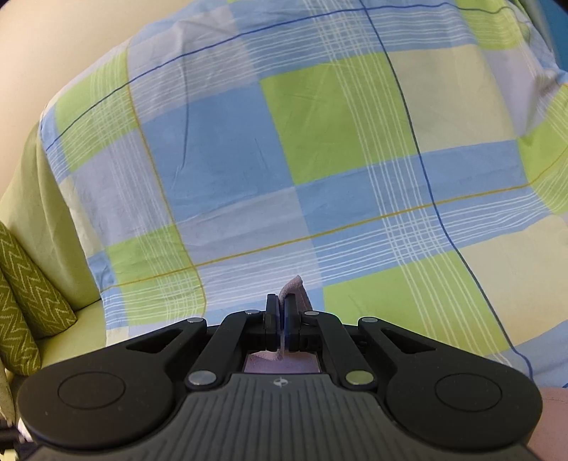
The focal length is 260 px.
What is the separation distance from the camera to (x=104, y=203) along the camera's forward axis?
0.357m

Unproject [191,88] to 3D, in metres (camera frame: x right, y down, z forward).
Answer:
(-0.121, -0.201, 0.288)

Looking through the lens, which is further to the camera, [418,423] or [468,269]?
[468,269]

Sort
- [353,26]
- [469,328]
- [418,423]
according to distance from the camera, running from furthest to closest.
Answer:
1. [353,26]
2. [469,328]
3. [418,423]

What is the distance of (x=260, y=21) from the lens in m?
0.255

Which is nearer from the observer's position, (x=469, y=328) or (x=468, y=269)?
(x=469, y=328)

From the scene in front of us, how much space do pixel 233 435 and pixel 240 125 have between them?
0.333m

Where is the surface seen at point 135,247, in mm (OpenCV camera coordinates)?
(-244, 9, 386)

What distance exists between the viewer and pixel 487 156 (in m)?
0.278

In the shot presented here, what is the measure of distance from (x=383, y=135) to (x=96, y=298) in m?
0.763

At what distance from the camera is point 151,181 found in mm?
338

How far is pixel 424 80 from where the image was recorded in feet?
0.872

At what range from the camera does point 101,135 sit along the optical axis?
0.307 m

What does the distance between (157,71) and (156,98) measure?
4.2 cm

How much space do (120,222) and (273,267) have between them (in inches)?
10.21

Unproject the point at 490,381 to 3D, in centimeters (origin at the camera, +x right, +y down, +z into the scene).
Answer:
(5.4, 3.6, 4.6)

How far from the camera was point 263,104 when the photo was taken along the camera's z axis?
30.2 centimetres

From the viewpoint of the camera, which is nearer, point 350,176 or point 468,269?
point 468,269

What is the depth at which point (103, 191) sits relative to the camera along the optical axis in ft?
1.138

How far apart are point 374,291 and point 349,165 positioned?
0.163 meters

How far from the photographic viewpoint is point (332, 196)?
345 millimetres

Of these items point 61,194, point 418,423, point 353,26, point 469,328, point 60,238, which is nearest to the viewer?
point 418,423

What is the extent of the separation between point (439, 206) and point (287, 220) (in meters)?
0.216
